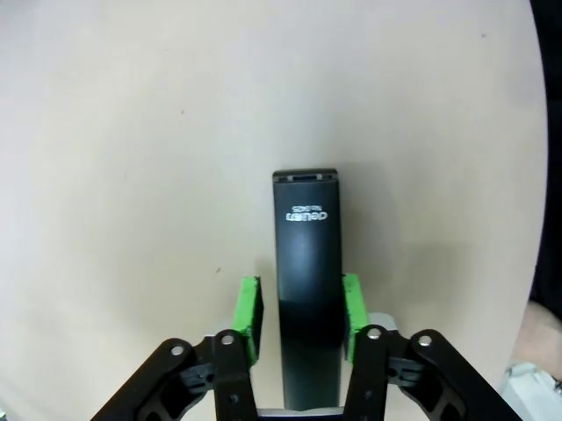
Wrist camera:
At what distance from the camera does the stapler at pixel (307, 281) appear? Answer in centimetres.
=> Approx. 13.5 centimetres
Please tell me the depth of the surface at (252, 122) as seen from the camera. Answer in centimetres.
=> Approx. 15.5 centimetres
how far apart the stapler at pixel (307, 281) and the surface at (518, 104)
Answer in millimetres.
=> Approx. 158 millimetres
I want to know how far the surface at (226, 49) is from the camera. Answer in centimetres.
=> Approx. 14.7 centimetres
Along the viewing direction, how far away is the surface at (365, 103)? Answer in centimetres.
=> Approx. 15.0 centimetres
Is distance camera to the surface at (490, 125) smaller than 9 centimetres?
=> No
